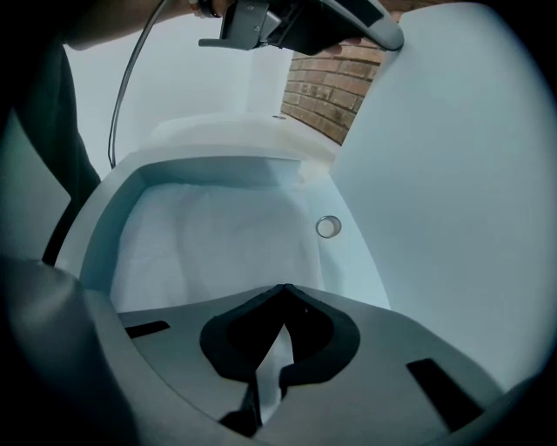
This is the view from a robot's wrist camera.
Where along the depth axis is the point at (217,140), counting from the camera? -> 259 millimetres
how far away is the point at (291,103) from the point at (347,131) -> 373 millimetres
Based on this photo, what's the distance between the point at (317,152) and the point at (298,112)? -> 398 millimetres
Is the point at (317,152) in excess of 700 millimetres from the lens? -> Nope
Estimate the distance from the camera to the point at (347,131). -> 358 millimetres
